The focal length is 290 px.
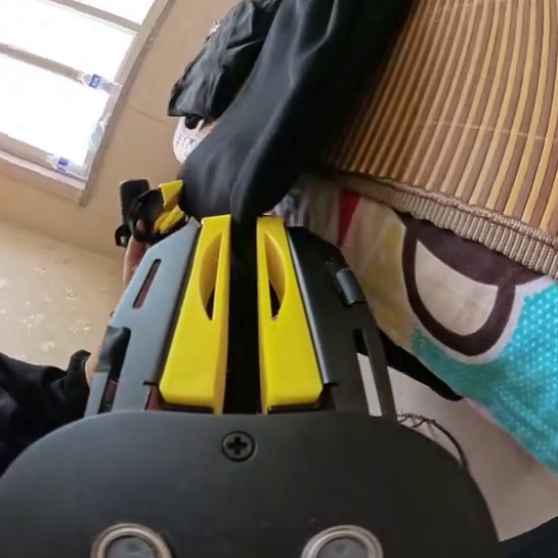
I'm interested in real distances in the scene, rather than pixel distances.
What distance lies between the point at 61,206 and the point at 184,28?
112.7cm

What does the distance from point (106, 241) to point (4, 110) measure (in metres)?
0.98

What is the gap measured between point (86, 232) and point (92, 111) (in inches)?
26.35

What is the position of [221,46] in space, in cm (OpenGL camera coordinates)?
(-10.1, 44.9, -43.2)

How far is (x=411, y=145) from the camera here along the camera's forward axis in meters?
0.15

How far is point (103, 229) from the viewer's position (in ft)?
4.44

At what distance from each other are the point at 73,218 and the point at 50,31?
1062mm

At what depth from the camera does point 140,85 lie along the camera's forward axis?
105.8 cm

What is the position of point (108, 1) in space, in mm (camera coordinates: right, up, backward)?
(-852, 1403, -834)

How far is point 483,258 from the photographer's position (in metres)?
0.11

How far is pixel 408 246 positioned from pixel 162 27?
152.9 cm

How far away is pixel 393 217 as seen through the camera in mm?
155

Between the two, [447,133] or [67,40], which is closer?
[447,133]

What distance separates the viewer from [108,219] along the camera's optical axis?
133.6 centimetres

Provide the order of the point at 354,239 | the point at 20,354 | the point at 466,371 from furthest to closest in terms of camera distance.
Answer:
1. the point at 20,354
2. the point at 354,239
3. the point at 466,371

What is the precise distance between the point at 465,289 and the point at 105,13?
1.79m

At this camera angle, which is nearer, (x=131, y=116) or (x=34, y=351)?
(x=34, y=351)

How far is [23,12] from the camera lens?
2.123 feet

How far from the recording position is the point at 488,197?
0.11m

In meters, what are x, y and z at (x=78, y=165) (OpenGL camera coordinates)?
(-1.064, 0.572, -1.198)

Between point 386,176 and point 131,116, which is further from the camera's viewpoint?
point 131,116

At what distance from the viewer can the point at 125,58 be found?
1.00 m

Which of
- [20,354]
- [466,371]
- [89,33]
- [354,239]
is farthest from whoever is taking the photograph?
[89,33]
